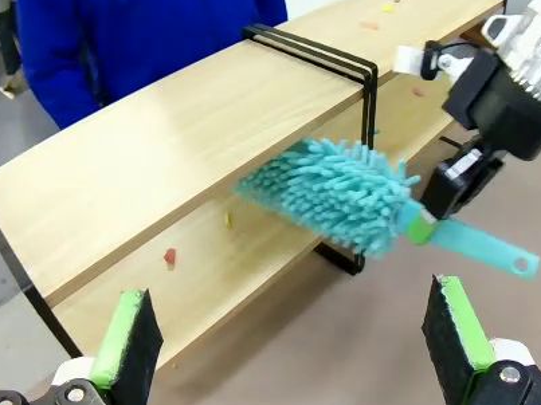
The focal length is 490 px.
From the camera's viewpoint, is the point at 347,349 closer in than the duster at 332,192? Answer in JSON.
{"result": false}
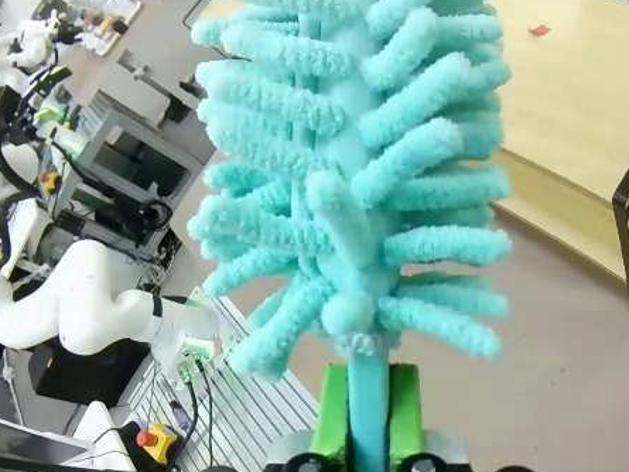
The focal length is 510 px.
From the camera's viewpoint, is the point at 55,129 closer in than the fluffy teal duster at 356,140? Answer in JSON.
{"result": false}
